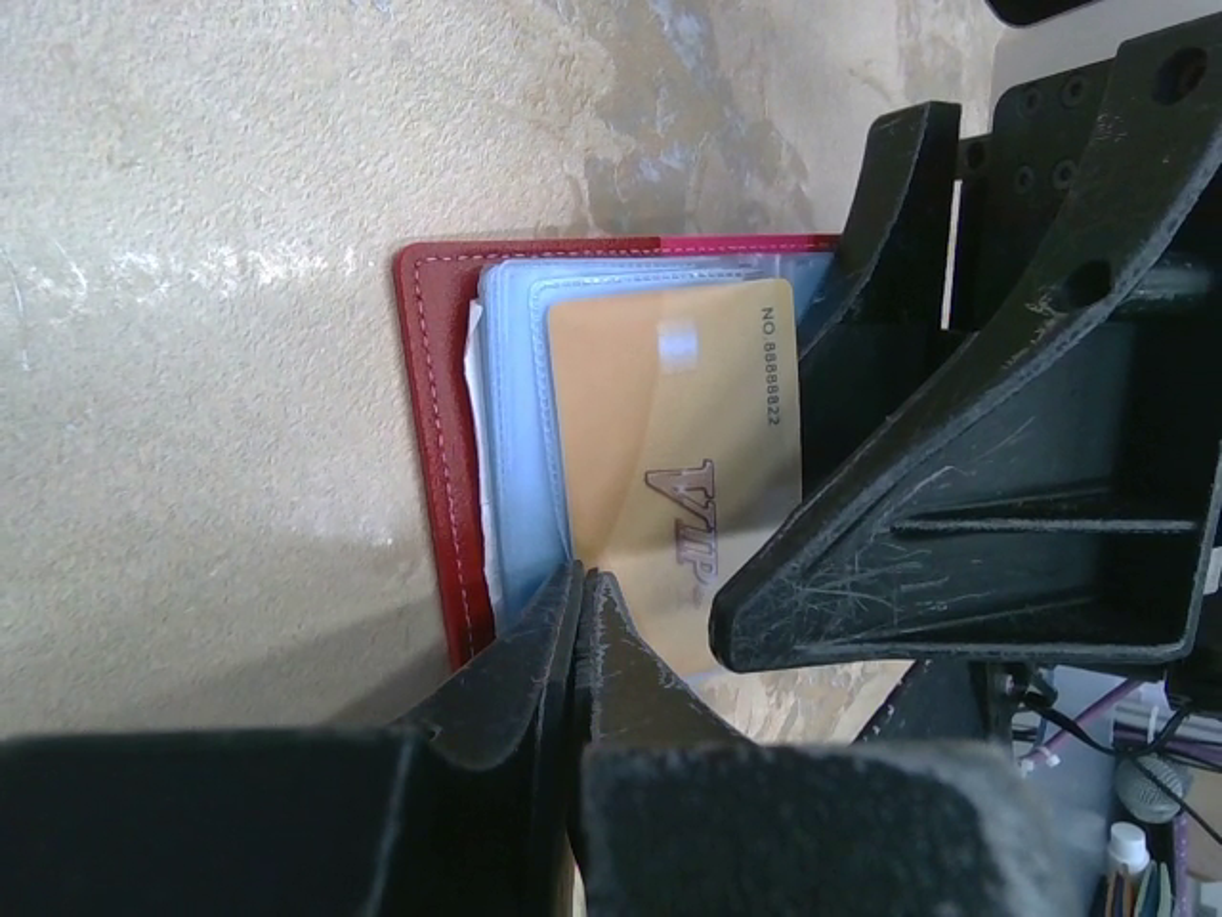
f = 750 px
The distance between the lens and the gold-tan card is 0.147 m.
Measured along its longest side, the gold-tan card is about 0.084 m.
